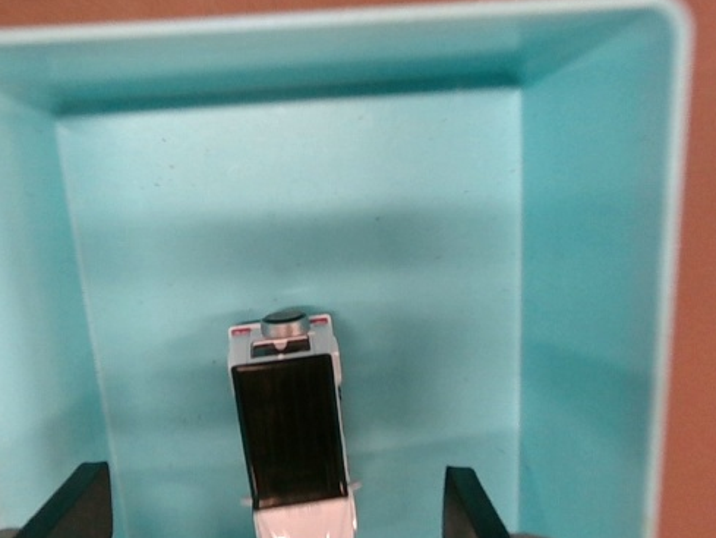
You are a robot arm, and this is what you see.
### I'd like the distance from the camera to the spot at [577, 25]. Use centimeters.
Around 19.4 centimeters.

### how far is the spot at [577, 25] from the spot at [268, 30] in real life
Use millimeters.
Around 104 millimeters.

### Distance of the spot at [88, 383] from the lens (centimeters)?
Around 26.5 centimeters.

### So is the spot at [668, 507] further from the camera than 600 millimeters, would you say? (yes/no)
No.

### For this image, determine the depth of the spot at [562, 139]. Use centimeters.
Around 24.8 centimeters.

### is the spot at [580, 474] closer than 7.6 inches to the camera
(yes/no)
No.

